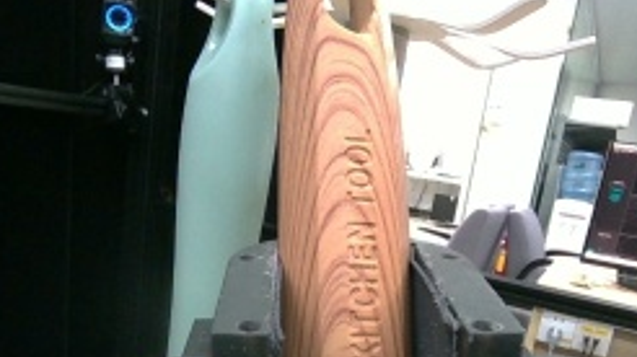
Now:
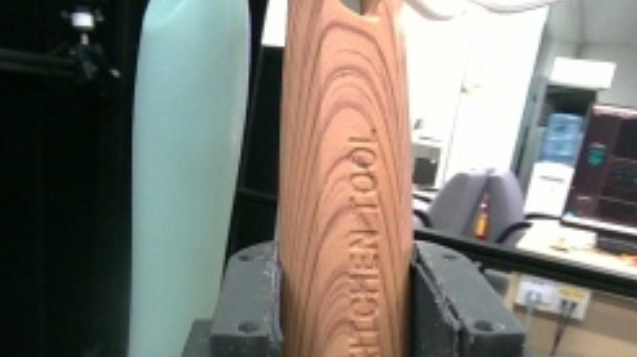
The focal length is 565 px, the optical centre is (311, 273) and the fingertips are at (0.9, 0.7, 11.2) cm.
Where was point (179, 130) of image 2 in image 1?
[215, 163]
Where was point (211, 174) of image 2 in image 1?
[239, 203]
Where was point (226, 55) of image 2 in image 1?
[258, 96]
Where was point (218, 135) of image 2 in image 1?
[248, 167]
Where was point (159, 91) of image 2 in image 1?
[199, 129]
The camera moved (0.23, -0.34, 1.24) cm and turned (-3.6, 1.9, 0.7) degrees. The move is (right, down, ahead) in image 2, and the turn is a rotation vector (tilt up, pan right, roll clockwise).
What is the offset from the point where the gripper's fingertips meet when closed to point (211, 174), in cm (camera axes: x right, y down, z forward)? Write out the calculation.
Match in image 1: (239, 203)
Lens distortion: small
Corrected for the turn = (239, 203) rotated by (3.6, -1.9, -0.7) degrees = (218, 167)
Shift in x = 218 - 211 = 7 px, too small to triangulate
Depth by eye: about 13.2 cm
Right of the camera = (x - centre x) * depth / focal length = (211 - 311) * 13.2 / 565 = -2.3 cm
Down from the camera = (y - centre y) * depth / focal length = (174 - 273) * 13.2 / 565 = -2.3 cm
Offset = (right, down, depth) - fingertips = (-2.3, -2.3, 13.2) - (0.9, 0.7, 11.2) = (-3.2, -3.0, 2.0) cm
Between the fingers? no
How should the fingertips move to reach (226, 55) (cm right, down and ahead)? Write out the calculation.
Match in image 1: (258, 96)
Lens distortion: small
Corrected for the turn = (258, 96) rotated by (3.6, -1.9, -0.7) degrees = (235, 56)
Shift in x = 235 - 226 = 9 px, too small to triangulate
Depth by eye: about 12.3 cm
Right of the camera = (x - centre x) * depth / focal length = (226 - 311) * 12.3 / 565 = -1.9 cm
Down from the camera = (y - centre y) * depth / focal length = (55 - 273) * 12.3 / 565 = -4.7 cm
Offset = (right, down, depth) - fingertips = (-1.9, -4.7, 12.3) - (0.9, 0.7, 11.2) = (-2.8, -5.4, 1.1) cm
Between the fingers? no
